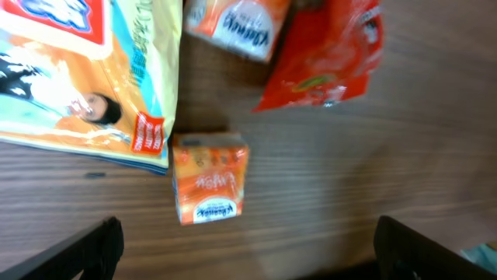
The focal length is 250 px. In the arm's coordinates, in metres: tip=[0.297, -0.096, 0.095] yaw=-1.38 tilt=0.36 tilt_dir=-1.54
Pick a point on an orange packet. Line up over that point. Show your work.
Orange packet: at (238, 24)
Where the gripper would land: (194, 116)
Offset right in the picture: about 0.024 m
Offset up in the picture: about 0.065 m
Picture right, in the arm's axes = (cos(yaw), sin(yaw)) = (cos(-1.38), sin(-1.38)) = (0.190, -0.982)
Picture up, in the arm's axes = (-sin(yaw), cos(yaw)) = (0.982, 0.190)
Move = offset right * picture right + offset up * picture up = 0.024 * (0.190, -0.982) + 0.065 * (0.982, 0.190) = (0.068, -0.011) m
New position = tip + move = (0.297, -0.096) + (0.068, -0.011) = (0.365, -0.107) m
Length of the move = sqrt(0.068^2 + (-0.011)^2) = 0.069 m
Lined up to begin with (within 0.02 m)? 0.069 >= 0.02, so no
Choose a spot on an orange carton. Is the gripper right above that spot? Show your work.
Orange carton: at (211, 155)
Where the gripper would land: (194, 116)
Offset right in the picture: about 0.005 m
Offset up in the picture: about -0.018 m
Picture right, in the arm's axes = (cos(yaw), sin(yaw)) = (cos(-1.38), sin(-1.38)) = (0.190, -0.982)
Picture up, in the arm's axes = (-sin(yaw), cos(yaw)) = (0.982, 0.190)
Move = offset right * picture right + offset up * picture up = 0.005 * (0.190, -0.982) + (-0.018) * (0.982, 0.190) = (-0.017, -0.008) m
New position = tip + move = (0.297, -0.096) + (-0.017, -0.008) = (0.280, -0.104) m
Length of the move = sqrt((-0.017)^2 + (-0.008)^2) = 0.019 m
Lined up (within 0.02 m)? 0.019 < 0.02, so yes
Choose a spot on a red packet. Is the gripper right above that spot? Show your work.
Red packet: at (330, 55)
Where the gripper would land: (194, 116)
Offset right in the picture: about 0.077 m
Offset up in the picture: about 0.047 m
Picture right, in the arm's axes = (cos(yaw), sin(yaw)) = (cos(-1.38), sin(-1.38)) = (0.190, -0.982)
Picture up, in the arm's axes = (-sin(yaw), cos(yaw)) = (0.982, 0.190)
Move = offset right * picture right + offset up * picture up = 0.077 * (0.190, -0.982) + 0.047 * (0.982, 0.190) = (0.061, -0.067) m
New position = tip + move = (0.297, -0.096) + (0.061, -0.067) = (0.358, -0.163) m
Length of the move = sqrt(0.061^2 + (-0.067)^2) = 0.091 m
Lined up (within 0.02 m)? 0.091 >= 0.02, so no
